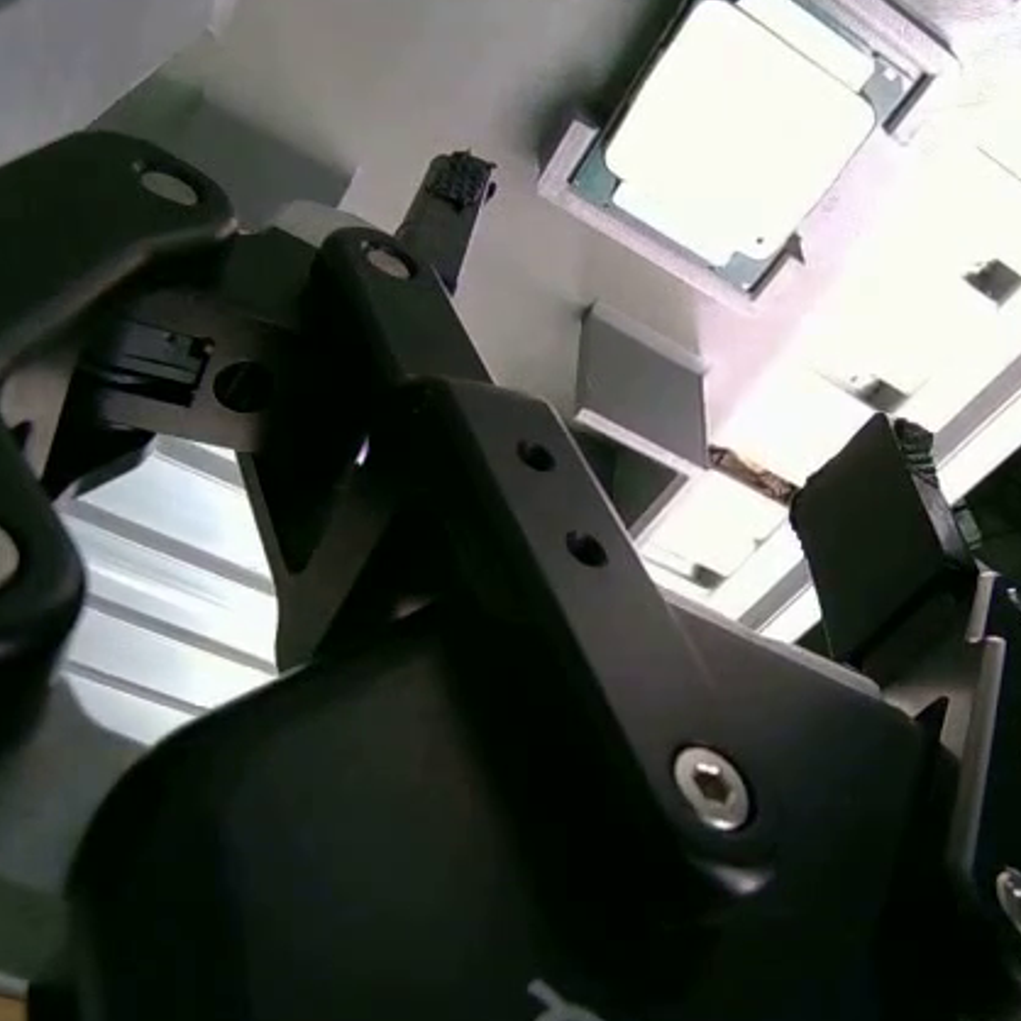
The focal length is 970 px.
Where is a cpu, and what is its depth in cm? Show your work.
Position in the image: (768, 118)
Endpoints: (662, 236), (814, 17)
Size in the image = √((814 - 662)² + (236 - 17)²) = 267 px
Physical size ≈ 5.1 cm
Distance from the camera = focal length · physical size / size in the image = 970 · 5.1 / 267 = 18.5 cm
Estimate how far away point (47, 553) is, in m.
0.06
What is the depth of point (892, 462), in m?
0.14
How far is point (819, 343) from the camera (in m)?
0.25
